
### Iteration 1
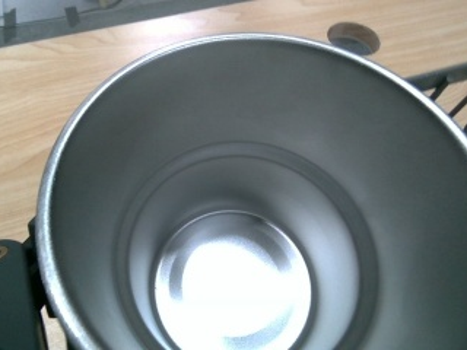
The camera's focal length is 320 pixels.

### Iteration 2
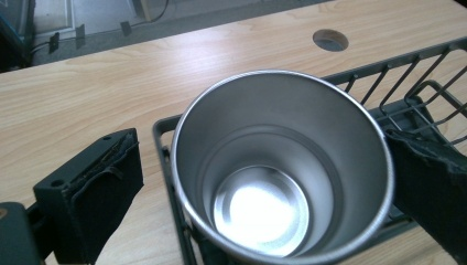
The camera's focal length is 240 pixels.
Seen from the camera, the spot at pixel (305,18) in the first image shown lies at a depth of 31.4 cm.
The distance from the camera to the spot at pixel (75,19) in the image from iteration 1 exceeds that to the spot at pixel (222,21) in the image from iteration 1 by 96.6 cm.
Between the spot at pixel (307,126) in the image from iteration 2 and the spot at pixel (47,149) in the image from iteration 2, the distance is 24.7 cm.
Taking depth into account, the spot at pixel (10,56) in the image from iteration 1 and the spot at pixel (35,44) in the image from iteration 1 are 2.3 cm apart.
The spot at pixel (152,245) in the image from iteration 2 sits 18.8 cm from the camera.
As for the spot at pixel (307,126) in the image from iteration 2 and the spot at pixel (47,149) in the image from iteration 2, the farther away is the spot at pixel (47,149) in the image from iteration 2.
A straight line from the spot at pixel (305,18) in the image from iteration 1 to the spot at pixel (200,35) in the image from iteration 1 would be 10.6 cm long.
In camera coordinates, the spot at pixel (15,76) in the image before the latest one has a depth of 25.0 cm.
